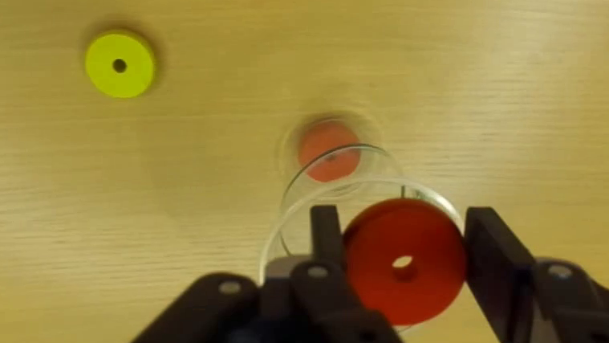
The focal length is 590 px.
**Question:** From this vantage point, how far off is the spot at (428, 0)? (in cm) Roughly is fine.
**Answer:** 32 centimeters

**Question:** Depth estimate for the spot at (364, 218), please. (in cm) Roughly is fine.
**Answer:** 16 centimeters

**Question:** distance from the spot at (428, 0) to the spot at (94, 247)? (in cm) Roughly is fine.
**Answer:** 25 centimeters

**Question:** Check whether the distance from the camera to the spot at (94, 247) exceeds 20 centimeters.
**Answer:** yes

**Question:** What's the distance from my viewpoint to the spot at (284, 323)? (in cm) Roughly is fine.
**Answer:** 12 centimeters

